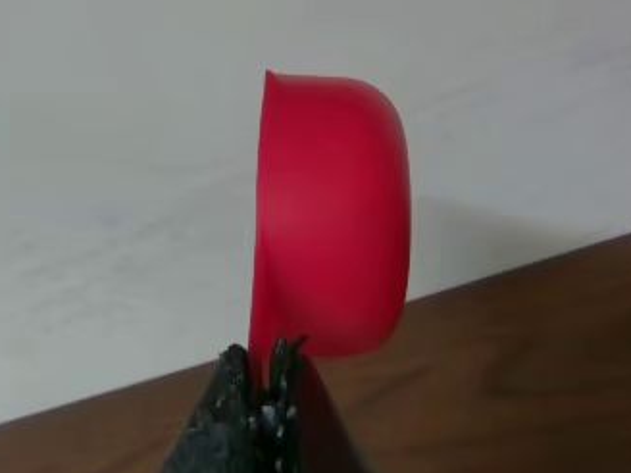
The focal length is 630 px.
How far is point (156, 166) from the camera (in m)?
0.440
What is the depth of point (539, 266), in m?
0.464
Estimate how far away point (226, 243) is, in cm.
47.3
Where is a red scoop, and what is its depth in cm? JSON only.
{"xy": [335, 172], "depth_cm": 10.0}
